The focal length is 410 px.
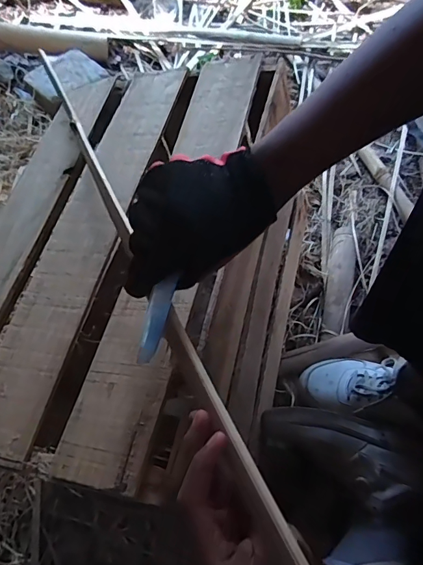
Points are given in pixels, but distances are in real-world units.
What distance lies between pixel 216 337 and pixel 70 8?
1.583 meters

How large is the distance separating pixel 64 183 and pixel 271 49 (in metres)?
0.926

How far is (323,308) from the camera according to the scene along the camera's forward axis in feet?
2.761

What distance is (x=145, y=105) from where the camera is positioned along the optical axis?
627mm

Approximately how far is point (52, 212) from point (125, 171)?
0.358ft

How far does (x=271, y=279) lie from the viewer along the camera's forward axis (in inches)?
25.21

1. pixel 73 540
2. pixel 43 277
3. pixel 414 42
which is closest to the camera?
pixel 414 42

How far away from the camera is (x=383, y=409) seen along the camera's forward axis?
0.566 m

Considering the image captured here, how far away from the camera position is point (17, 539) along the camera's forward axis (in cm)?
68.4

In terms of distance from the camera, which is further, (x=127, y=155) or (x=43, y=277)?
(x=127, y=155)

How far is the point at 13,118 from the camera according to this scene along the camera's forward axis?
1.207 metres

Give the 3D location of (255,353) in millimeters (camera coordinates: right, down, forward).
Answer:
(59, 96, 545)

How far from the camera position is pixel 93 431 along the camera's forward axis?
1.221 feet

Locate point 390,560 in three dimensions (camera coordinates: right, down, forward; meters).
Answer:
(0.230, 0.358, 0.497)

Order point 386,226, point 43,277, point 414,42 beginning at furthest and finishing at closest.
point 386,226 → point 43,277 → point 414,42

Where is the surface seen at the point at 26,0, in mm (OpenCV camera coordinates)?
(-643, -978, 1553)

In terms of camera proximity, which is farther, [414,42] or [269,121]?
[269,121]

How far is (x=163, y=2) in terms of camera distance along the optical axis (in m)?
1.446

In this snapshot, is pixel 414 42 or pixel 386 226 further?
pixel 386 226

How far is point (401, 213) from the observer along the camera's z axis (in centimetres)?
92.1

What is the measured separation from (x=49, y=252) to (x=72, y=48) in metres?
1.084

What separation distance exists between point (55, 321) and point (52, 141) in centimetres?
32.6

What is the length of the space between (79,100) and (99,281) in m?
0.360
